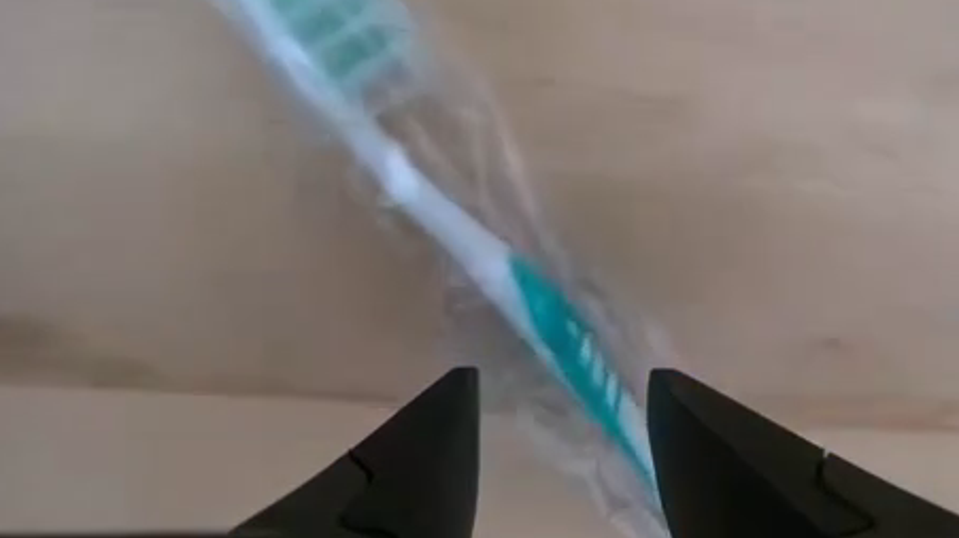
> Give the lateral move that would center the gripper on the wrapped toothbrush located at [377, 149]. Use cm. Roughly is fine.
3 left
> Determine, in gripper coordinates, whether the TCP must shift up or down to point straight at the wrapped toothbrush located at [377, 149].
up
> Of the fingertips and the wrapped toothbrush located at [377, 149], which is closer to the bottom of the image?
the fingertips
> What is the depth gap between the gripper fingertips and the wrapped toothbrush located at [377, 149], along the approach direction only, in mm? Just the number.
15
